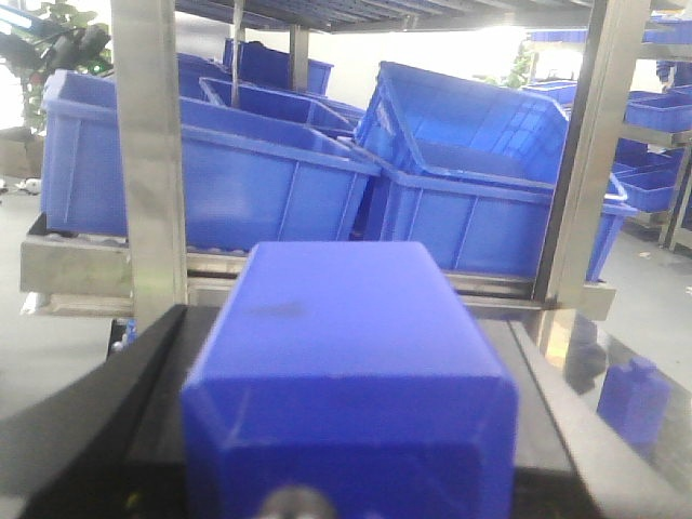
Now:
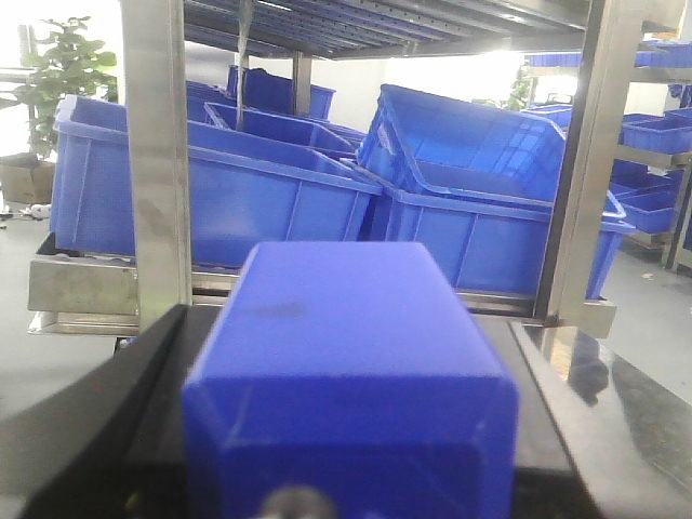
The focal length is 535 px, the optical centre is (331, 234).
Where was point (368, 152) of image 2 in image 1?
[366, 131]
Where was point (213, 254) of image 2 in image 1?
[208, 235]
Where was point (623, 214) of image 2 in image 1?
[625, 196]
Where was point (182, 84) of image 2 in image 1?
[173, 62]
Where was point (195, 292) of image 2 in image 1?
[190, 274]
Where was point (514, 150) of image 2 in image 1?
[515, 130]
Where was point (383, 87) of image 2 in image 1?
[382, 64]
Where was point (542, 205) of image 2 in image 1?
[543, 188]
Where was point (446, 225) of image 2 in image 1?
[445, 207]
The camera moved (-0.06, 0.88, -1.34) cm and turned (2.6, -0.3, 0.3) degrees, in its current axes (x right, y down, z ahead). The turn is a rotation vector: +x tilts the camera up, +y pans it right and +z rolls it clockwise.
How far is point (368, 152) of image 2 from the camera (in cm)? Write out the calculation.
Same point in image 1: (366, 131)
Lens distortion: small
Without the rotation = (366, 131) rotated by (-2.6, 0.3, -0.3) degrees = (368, 156)
Shift in y = 156 - 152 = 4 px, too small to triangulate
Estimated depth ≈ 101.4 cm
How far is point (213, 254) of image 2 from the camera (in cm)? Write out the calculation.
Same point in image 1: (208, 235)
Lens distortion: small
Without the rotation = (208, 235) rotated by (-2.6, 0.3, -0.3) degrees = (211, 260)
Shift in y = 260 - 254 = 6 px, too small to triangulate
Estimated depth ≈ 81.0 cm
